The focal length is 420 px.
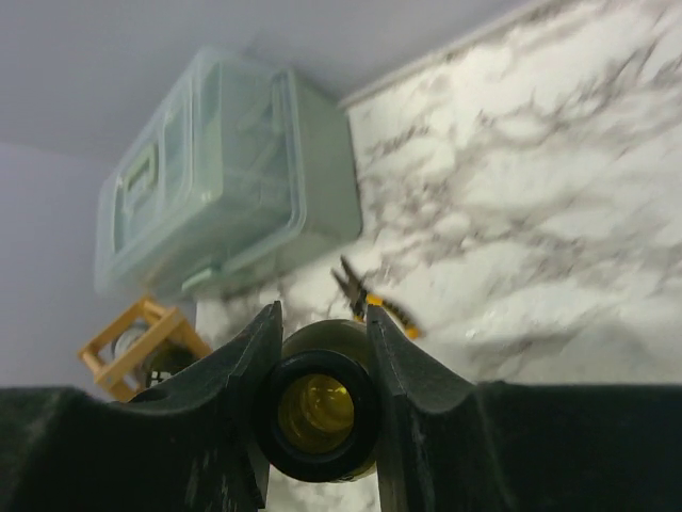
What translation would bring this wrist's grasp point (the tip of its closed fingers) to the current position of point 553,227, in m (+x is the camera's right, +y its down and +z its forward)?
(0.189, -0.047, 0.214)

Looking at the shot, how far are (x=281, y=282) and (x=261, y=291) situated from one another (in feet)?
0.189

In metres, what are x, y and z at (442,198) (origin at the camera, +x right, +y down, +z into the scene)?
(0.106, -0.065, 0.451)

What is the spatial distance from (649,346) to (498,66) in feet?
0.958

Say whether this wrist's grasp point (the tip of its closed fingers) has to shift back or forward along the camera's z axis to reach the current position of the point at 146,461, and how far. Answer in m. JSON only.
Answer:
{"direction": "back", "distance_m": 0.095}

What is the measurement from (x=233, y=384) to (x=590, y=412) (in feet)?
0.221

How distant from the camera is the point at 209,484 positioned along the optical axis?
0.070 metres

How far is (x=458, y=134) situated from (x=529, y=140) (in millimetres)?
79

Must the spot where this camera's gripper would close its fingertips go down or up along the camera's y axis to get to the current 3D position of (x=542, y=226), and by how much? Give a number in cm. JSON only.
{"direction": "up", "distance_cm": 4.8}

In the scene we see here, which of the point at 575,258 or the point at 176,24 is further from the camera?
the point at 176,24

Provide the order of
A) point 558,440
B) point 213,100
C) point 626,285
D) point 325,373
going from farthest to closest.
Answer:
point 213,100
point 626,285
point 325,373
point 558,440

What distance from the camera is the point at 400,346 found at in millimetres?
101

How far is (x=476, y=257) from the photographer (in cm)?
41.4

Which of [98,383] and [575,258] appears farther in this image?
[98,383]

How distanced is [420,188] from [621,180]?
0.199m

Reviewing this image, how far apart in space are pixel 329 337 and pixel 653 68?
1.150ft

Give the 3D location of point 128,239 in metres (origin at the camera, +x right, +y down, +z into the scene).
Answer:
(-0.291, -0.026, 0.559)

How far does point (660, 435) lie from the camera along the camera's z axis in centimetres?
3.1

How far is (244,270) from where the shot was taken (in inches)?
22.05

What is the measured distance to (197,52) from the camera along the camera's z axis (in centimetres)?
49.1

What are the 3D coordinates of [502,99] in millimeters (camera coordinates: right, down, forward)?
(157, -158, 413)

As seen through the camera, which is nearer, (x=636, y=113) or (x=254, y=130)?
(x=636, y=113)

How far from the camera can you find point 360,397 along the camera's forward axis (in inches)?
4.15

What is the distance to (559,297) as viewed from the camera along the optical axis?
353 millimetres

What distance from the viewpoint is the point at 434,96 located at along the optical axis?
47.4cm

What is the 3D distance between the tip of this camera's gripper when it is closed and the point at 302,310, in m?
0.464

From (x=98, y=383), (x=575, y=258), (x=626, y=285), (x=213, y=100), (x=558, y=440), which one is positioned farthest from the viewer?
(x=98, y=383)
